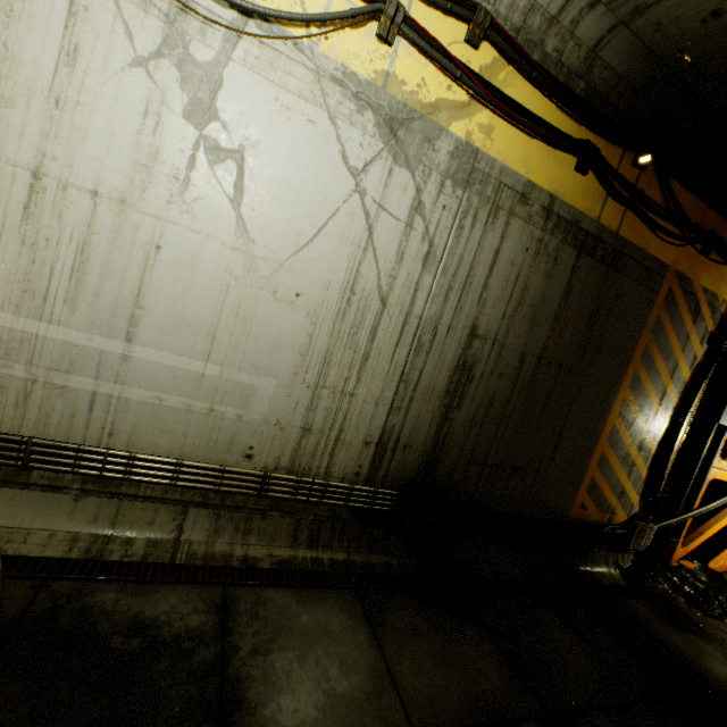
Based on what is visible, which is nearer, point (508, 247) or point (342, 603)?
point (342, 603)

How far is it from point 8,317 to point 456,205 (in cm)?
469

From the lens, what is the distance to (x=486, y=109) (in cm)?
429

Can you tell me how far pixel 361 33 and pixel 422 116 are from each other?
0.97 meters

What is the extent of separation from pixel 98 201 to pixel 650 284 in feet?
24.1

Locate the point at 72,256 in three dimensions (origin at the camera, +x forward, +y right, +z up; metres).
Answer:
(3.29, -2.64, 0.97)

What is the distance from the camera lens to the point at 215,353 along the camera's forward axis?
12.6 ft

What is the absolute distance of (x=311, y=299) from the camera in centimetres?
407

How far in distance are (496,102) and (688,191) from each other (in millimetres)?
3767

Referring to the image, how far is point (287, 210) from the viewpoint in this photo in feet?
12.5

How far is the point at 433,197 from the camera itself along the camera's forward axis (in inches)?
169

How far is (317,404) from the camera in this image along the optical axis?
171 inches

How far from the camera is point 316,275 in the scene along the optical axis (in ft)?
13.2

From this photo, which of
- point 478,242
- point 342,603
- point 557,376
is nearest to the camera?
point 342,603

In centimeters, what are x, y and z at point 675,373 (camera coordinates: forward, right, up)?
(639, 548, -17)

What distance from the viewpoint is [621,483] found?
21.4ft

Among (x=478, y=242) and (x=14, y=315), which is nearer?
(x=14, y=315)

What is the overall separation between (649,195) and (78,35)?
6988 millimetres

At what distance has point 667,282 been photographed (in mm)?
5859

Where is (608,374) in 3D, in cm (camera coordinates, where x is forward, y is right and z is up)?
(585, 394, -17)

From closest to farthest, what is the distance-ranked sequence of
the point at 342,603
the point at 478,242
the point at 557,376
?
1. the point at 342,603
2. the point at 478,242
3. the point at 557,376

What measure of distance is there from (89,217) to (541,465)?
654 cm

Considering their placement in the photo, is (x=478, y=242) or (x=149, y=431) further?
(x=478, y=242)
